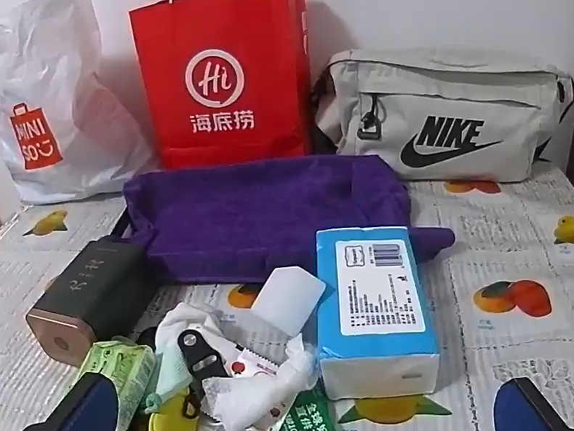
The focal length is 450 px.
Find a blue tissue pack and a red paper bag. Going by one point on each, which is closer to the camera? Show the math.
Blue tissue pack: pixel (375, 327), depth ≈ 32.8 cm
Red paper bag: pixel (221, 58), depth ≈ 56.0 cm
Depths: 32.8 < 56.0
Closer to the camera: blue tissue pack
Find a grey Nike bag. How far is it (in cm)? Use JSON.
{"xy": [439, 114], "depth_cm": 56.3}
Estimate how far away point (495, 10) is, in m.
0.60
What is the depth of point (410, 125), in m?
0.57
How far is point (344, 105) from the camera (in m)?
0.61
